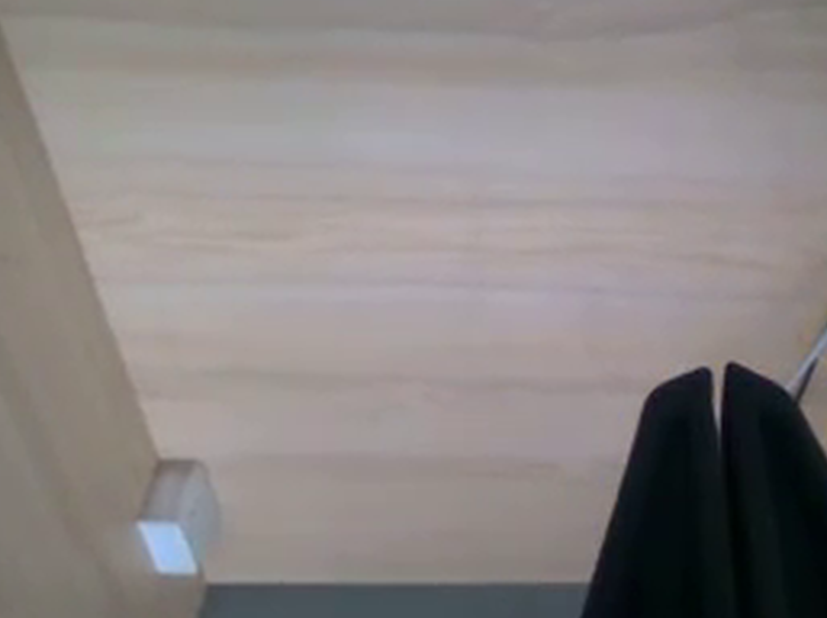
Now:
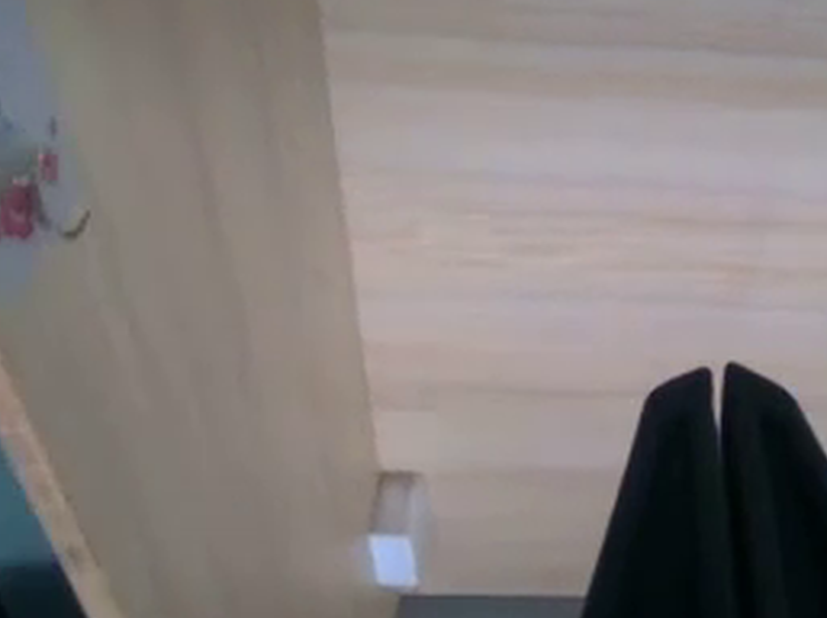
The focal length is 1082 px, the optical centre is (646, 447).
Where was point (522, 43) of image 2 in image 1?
[198, 25]
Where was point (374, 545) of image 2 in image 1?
[146, 533]
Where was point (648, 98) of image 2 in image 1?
[336, 78]
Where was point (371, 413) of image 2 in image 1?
[138, 401]
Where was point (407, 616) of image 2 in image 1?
[209, 605]
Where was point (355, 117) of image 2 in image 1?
[52, 102]
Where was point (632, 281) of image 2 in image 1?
[365, 263]
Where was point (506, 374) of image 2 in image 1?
[264, 359]
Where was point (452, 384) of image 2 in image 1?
[212, 369]
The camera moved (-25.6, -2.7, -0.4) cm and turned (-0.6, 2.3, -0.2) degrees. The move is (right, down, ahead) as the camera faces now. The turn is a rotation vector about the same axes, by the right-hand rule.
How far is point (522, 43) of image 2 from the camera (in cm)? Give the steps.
Match in image 1: (198, 25)
Lens distortion: small
Without the rotation = (198, 25) rotated by (0.6, -2.3, 0.2) degrees = (146, 3)
Parallax in x = 146 - 522 = -376 px
Pixels from centre = 146 - 646 = -500 px
Depth = (focal length * move right - pixels from centre * move ahead) / parallax = (1082 * (-25.6) - (-500) * (-0.4)) / (-376) = (-27699.2 - 200) / (-376) = -27899.2 / (-376) = 74.2 cm
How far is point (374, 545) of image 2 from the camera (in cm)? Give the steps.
Match in image 1: (146, 533)
Lens distortion: small
Without the rotation = (146, 533) rotated by (0.6, -2.3, 0.2) degrees = (92, 521)
Parallax in x = 92 - 374 = -282 px
Pixels from centre = 92 - 646 = -554 px
Depth = (focal length * move right - pixels from centre * move ahead) / parallax = (1082 * (-25.6) - (-554) * (-0.4)) / (-282) = (-27699.2 - 221.6) / (-282) = -27920.8 / (-282) = 99.0 cm
